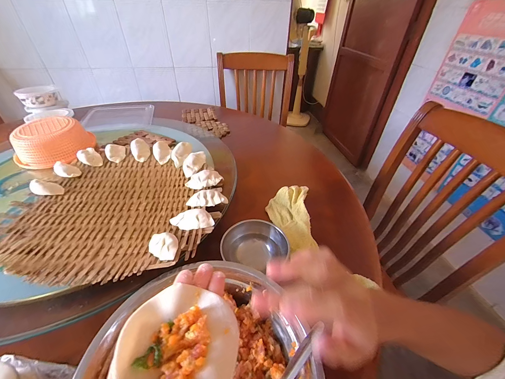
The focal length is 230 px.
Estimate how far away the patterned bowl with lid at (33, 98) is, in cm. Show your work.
Edges: (14, 94), (58, 89)
Physical span ≈ 15.6 cm
Span in pixels = √((58 − 14)² + (94 − 89)²) = 44 px
Distance from the camera = focal length × physical span / span in pixels = 230 × 15.6 / 44 = 81.5 cm
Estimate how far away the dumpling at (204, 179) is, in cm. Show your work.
Edges: (185, 185), (221, 176)
Physical span ≈ 8.1 cm
Span in pixels = √((221 − 185)² + (185 − 176)²) = 37 px
Distance from the camera = focal length × physical span / span in pixels = 230 × 8.1 / 37 = 50.4 cm
